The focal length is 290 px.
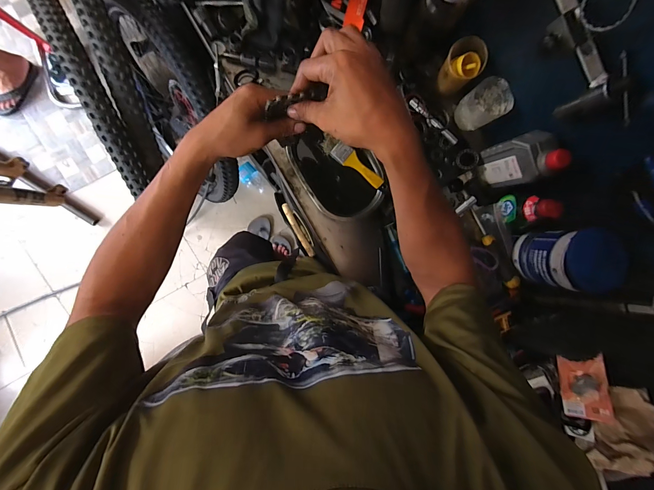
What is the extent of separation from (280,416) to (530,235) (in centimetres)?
56.9

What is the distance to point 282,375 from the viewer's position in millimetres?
253

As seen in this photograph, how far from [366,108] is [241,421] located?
0.912ft

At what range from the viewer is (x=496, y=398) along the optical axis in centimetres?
23.7

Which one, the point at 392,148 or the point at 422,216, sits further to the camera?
the point at 422,216

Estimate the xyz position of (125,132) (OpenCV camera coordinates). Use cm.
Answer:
(-50.6, -28.3, 74.0)

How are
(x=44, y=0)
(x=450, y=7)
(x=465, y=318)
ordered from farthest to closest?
1. (x=44, y=0)
2. (x=450, y=7)
3. (x=465, y=318)

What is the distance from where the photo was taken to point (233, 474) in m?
0.18

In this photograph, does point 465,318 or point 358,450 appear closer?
point 358,450

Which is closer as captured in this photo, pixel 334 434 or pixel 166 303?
pixel 334 434

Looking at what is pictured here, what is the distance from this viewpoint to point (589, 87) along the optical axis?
39.5cm

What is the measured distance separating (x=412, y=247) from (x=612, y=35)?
350 mm

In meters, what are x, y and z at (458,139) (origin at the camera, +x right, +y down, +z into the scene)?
(0.269, -0.216, 0.603)

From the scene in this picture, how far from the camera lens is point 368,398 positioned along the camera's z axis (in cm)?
22.3

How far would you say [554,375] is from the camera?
0.60 metres

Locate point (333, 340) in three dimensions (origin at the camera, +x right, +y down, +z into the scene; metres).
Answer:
(0.006, 0.094, 0.289)

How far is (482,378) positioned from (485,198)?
448 mm

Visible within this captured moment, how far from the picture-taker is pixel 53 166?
1.31 meters

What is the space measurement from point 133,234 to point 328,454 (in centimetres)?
30.6

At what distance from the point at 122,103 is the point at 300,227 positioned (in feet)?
1.78

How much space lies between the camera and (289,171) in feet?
1.91

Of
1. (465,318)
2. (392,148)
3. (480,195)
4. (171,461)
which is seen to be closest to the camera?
(171,461)

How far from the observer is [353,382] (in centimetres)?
23.6
